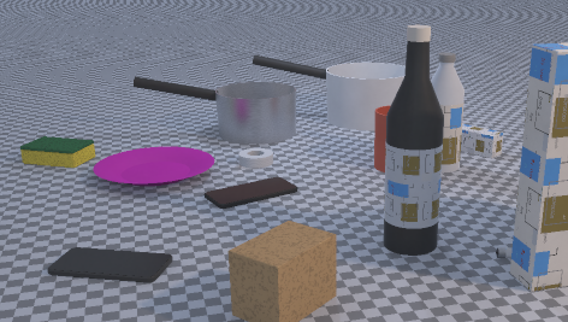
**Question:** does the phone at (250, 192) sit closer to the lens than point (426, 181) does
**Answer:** no

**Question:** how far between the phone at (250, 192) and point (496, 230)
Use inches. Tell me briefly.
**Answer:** That's roughly 15.9 inches.

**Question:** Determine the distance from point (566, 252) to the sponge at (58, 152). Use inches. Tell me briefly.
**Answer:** That's roughly 36.2 inches.

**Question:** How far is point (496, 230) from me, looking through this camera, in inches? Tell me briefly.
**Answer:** Estimated at 39.3 inches.

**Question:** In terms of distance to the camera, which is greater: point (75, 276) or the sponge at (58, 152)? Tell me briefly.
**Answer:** The farther one is the sponge at (58, 152).

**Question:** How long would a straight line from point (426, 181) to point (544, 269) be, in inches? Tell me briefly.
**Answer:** Roughly 7.3 inches.

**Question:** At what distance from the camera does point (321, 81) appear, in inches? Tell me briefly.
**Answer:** Maybe 80.2 inches.

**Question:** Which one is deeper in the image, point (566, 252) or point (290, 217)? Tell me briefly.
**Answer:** Point (290, 217) is the farther one.

